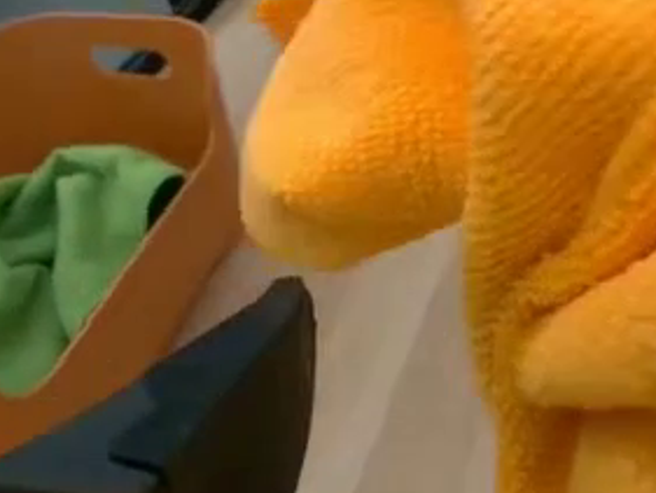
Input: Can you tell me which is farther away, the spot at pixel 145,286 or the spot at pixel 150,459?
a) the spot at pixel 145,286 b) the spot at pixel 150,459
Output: a
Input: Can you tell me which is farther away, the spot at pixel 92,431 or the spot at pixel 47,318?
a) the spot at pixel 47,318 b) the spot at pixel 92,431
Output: a
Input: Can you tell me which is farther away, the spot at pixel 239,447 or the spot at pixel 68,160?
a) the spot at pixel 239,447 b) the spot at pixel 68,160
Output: b
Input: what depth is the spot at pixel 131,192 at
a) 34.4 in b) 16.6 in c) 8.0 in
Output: b
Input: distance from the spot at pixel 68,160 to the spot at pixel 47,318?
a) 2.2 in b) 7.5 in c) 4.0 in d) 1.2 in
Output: c
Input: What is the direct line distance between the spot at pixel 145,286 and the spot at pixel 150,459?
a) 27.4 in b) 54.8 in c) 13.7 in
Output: c
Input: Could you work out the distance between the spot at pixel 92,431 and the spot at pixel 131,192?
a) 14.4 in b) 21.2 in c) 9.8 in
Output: a
